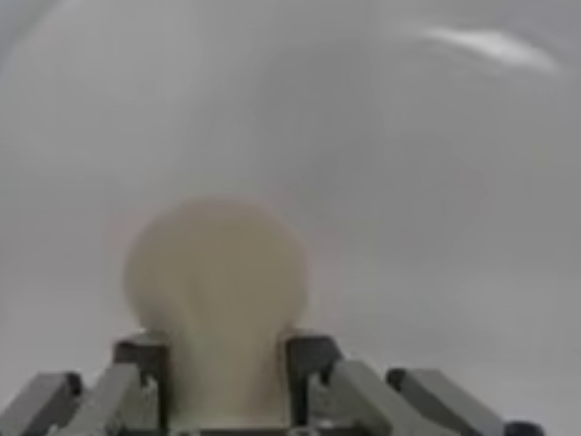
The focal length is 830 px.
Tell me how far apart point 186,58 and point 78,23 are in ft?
0.125

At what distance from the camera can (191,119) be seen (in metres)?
0.283

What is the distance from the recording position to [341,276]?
11.78 inches

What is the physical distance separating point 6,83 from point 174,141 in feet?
0.197

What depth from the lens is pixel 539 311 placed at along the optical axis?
310 millimetres

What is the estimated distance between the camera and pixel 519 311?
30.9cm

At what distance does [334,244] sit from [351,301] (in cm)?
2.2

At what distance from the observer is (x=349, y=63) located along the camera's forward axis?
289 mm

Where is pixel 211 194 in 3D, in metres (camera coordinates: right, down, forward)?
(-0.028, -0.009, 0.289)

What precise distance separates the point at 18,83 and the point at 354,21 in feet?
0.381

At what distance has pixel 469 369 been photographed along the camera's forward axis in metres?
0.309

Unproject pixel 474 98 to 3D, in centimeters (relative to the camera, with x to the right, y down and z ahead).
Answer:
(6.3, -4.2, 29.7)

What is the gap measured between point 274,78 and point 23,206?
0.317 ft

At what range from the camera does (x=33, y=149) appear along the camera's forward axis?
270mm

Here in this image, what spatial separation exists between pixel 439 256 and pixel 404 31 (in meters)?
0.080

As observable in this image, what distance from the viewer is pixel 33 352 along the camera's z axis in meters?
0.281

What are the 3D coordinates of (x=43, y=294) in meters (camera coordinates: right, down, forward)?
(-0.086, 0.026, 0.280)

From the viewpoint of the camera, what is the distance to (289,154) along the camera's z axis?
291 mm
